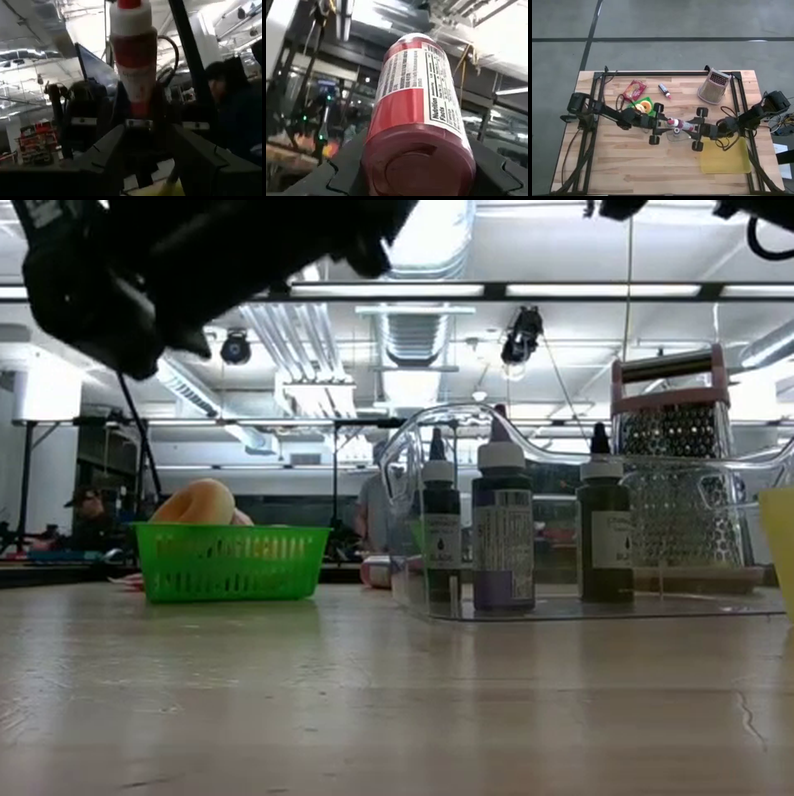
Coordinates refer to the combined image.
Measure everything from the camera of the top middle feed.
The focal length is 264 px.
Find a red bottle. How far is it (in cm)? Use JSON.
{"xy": [419, 139], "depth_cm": 7.4}
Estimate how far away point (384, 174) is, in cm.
7.8
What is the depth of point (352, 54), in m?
4.385
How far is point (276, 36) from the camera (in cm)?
375.9
